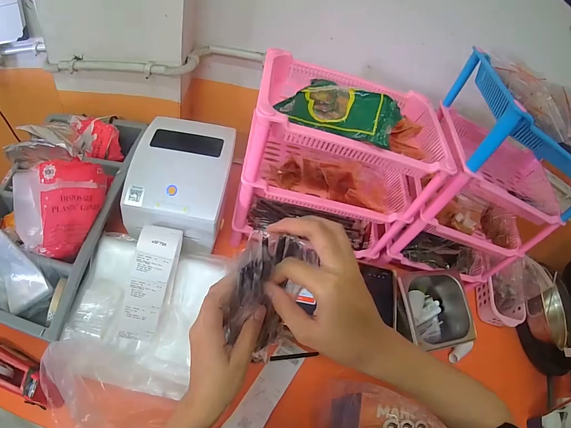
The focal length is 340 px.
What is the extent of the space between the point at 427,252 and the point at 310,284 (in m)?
0.534

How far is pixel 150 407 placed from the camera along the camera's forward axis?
1.464 ft

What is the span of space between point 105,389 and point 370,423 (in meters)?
0.398

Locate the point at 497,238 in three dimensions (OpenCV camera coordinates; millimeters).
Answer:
(506, 40, 690)

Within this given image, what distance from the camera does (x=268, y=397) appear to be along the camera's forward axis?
0.521 meters

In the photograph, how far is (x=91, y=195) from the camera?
511 millimetres

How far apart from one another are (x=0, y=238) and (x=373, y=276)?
0.723 m

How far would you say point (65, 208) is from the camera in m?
0.449

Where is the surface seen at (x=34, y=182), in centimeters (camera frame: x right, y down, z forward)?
(-38.5, -6.1, 42.3)

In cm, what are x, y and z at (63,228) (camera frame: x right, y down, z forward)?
(-34.8, 1.4, 45.4)

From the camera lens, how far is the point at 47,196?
0.426m

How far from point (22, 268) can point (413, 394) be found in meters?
0.611

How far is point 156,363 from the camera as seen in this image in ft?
1.643

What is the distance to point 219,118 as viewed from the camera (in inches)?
33.50

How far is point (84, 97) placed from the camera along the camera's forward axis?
682 millimetres

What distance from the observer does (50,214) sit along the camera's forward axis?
1.386 feet
